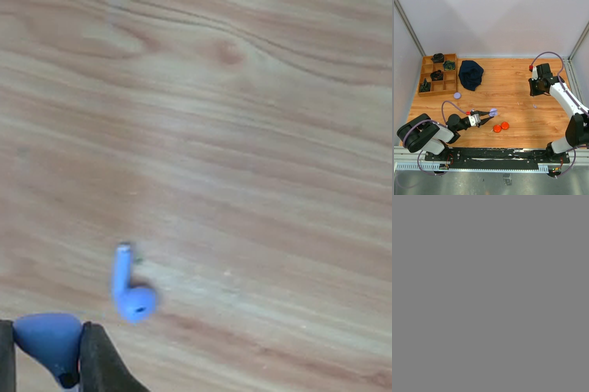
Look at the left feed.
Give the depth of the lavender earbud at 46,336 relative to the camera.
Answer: 5.1 inches
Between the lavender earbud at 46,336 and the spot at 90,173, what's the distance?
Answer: 4.9 inches
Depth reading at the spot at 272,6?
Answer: 9.5 inches
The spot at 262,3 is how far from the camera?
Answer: 9.4 inches
